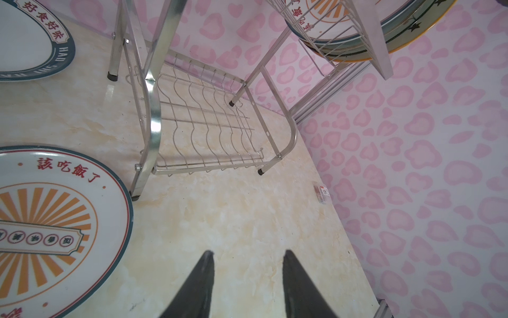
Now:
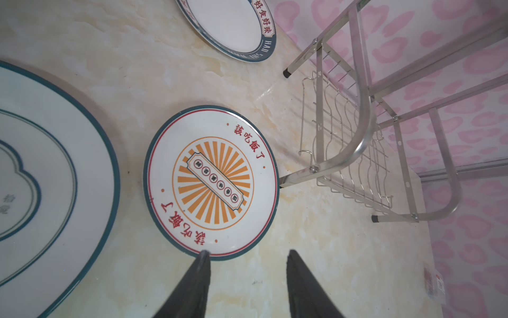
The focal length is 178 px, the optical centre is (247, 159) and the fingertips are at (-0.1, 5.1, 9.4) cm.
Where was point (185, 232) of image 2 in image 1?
out of view
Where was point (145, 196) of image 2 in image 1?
out of view
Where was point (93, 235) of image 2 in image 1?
out of view
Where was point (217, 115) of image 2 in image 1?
out of view
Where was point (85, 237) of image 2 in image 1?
out of view
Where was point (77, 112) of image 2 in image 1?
out of view
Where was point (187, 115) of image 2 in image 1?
out of view
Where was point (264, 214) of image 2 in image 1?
[118, 235]
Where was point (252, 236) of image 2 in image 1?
[106, 266]
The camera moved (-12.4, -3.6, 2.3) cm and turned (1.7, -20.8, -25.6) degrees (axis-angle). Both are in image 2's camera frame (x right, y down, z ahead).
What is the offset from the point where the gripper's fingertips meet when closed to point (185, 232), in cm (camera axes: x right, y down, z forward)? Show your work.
Same point in image 1: out of view, so can't triangulate
Depth ≈ 19.7 cm
Right of the camera ≈ -6.8 cm
Down from the camera ≈ 7.6 cm
Offset = (right, down, depth) - fingertips = (-6.8, 7.6, 19.7) - (-0.1, 5.1, 9.4) = (-6.7, 2.5, 10.3) cm
Would the fingertips close on that exact spot? no
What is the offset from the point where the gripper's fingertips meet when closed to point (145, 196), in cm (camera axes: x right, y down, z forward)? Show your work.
Same point in image 1: out of view, so can't triangulate
Depth ≈ 17.6 cm
Right of the camera ≈ -10.1 cm
Down from the camera ≈ 3.4 cm
Offset = (right, down, depth) - fingertips = (-10.1, 3.4, 17.6) - (-0.1, 5.1, 9.4) = (-10.0, -1.7, 8.2) cm
Would the fingertips close on that exact spot? no
